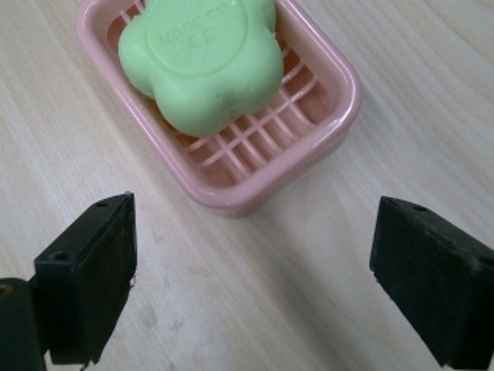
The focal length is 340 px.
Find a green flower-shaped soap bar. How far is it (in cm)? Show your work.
Location: (201, 52)
Opposite edges: (123, 67), (281, 67)
Size in the image = 281 - 123 = 158 px
Real size ≈ 6.2 cm
Depth = focal length * real size / size in the image = 340 * 6.2 / 158 = 13.3 cm
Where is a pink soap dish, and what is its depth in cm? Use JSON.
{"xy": [231, 166], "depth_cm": 15.9}
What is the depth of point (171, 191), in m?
0.174
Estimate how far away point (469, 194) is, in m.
0.156
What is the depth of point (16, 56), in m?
0.197
